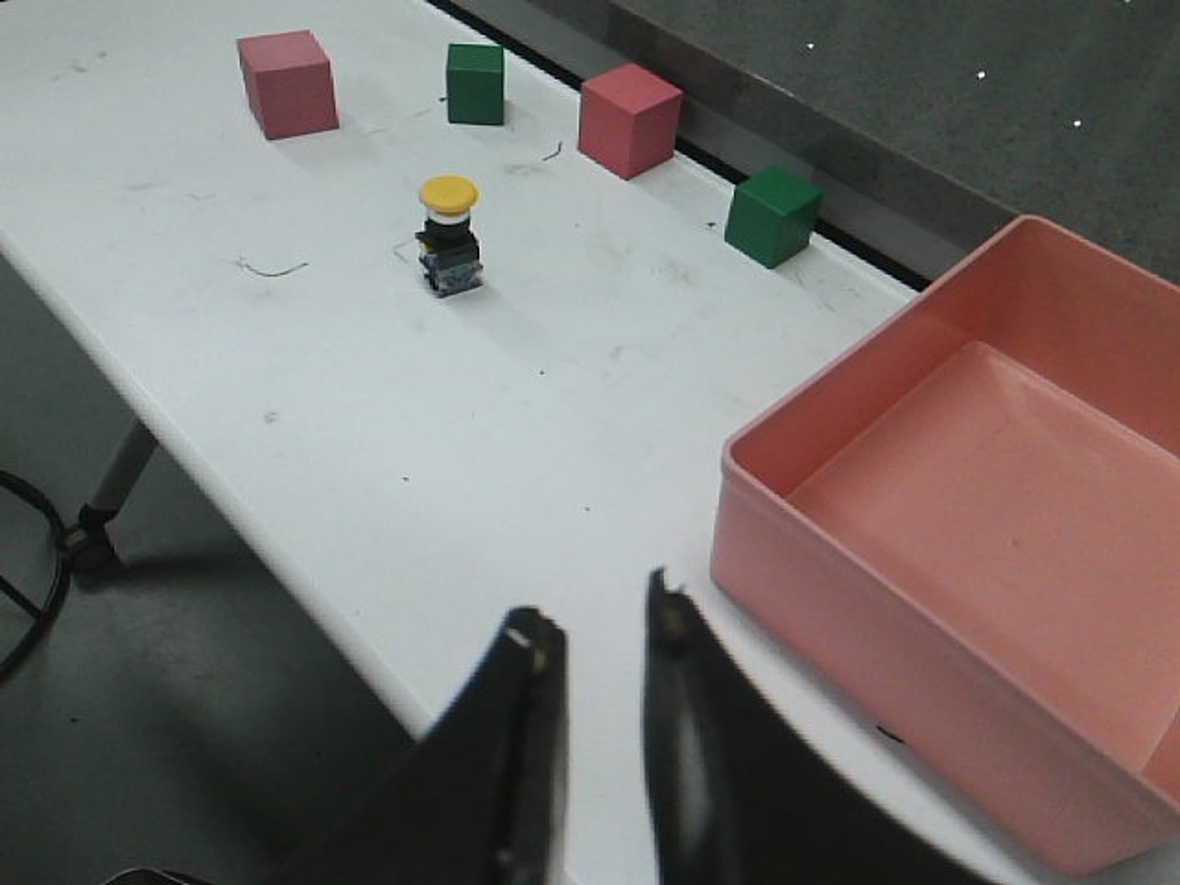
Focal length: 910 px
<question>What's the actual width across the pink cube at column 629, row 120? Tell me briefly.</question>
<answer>About 7.7 centimeters, judging by the image.</answer>
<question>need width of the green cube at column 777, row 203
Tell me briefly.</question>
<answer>About 6.4 centimeters across.</answer>
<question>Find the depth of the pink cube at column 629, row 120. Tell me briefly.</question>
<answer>71.1 centimeters from the camera.</answer>
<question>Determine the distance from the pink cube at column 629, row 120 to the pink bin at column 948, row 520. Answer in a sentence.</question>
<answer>My estimate is 38.6 centimeters.</answer>
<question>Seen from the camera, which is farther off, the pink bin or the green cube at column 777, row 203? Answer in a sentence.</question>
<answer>The green cube is the farther one.</answer>
